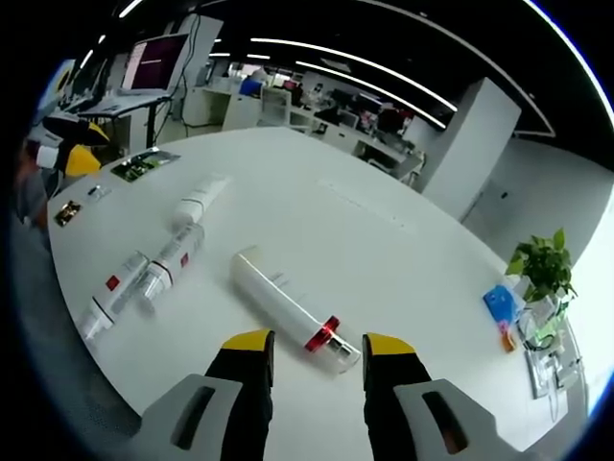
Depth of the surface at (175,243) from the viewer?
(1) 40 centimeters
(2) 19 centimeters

(2) 19 centimeters

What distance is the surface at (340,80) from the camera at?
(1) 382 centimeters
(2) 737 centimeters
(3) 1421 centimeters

(1) 382 centimeters

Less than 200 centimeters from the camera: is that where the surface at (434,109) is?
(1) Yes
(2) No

(2) No

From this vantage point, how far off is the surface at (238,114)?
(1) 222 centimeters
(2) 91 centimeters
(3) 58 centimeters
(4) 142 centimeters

(1) 222 centimeters

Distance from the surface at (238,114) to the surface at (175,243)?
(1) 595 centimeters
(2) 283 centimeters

(2) 283 centimeters

